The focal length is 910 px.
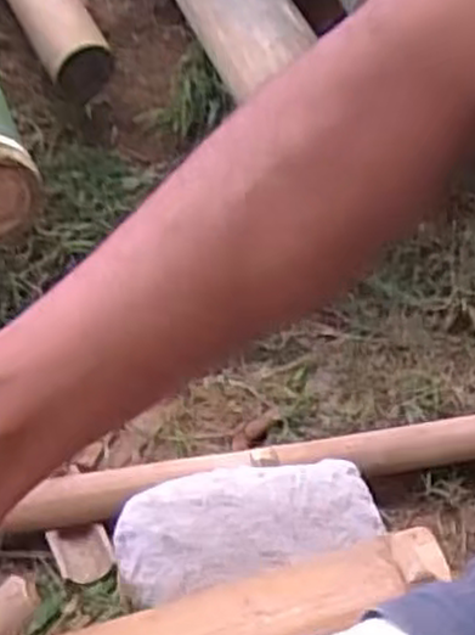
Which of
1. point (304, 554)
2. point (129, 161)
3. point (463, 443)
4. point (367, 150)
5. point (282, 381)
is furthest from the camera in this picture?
point (129, 161)

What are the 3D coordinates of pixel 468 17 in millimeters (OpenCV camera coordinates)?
(104, -133, 430)

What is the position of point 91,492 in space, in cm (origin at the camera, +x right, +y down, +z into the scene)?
(-11.3, 13.6, 69.8)

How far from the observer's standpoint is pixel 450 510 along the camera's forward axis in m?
0.73

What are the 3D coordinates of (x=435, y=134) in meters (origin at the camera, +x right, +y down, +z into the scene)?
(0.095, -0.086, 0.449)

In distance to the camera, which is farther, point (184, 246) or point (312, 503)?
point (312, 503)

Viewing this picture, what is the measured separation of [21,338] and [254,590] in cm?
20.1

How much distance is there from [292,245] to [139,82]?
0.54m

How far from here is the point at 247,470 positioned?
657 millimetres

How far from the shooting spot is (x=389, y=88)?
44.2 centimetres

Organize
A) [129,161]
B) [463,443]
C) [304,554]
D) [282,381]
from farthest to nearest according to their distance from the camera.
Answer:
[129,161] > [282,381] > [463,443] > [304,554]

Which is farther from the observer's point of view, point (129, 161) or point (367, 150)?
point (129, 161)

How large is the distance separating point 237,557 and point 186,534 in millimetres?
40

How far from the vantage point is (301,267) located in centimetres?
45.2

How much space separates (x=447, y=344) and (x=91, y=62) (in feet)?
1.36

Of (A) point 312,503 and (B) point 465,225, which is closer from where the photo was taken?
(A) point 312,503

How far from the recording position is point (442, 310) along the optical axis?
0.85m

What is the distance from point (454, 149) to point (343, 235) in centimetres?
7.1

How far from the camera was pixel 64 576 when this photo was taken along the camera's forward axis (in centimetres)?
68.4

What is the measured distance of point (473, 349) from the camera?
32.90 inches

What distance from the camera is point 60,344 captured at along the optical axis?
454mm

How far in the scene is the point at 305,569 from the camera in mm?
537

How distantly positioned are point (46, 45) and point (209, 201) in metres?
0.49
